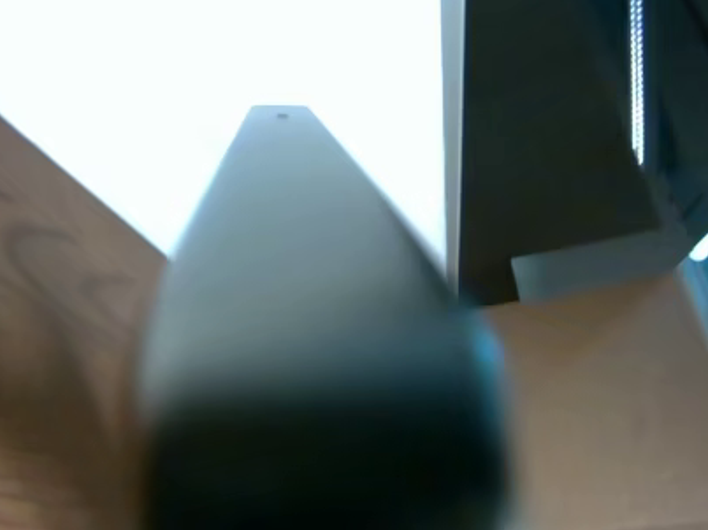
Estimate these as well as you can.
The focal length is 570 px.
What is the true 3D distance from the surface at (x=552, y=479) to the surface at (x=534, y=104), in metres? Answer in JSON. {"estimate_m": 0.636}
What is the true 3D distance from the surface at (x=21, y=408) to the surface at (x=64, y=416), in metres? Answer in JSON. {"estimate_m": 0.052}
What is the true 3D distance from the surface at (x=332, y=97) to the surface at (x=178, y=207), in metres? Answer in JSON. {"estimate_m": 0.223}
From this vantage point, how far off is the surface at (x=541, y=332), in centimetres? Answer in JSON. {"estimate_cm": 109.6}
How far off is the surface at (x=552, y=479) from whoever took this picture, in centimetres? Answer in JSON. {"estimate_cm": 100.0}
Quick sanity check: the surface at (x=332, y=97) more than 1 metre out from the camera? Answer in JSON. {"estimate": false}
